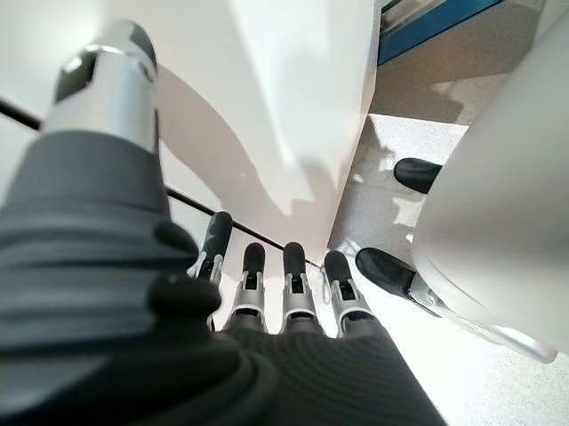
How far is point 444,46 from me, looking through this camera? 0.648 meters
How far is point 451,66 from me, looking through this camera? 0.630 meters
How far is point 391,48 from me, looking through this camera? 0.493 meters
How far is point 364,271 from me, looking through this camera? 0.549 meters
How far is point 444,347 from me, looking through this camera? 0.497 meters
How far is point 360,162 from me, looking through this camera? 0.612 meters
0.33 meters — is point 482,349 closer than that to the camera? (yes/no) no
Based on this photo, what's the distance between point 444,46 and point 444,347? 0.624 meters
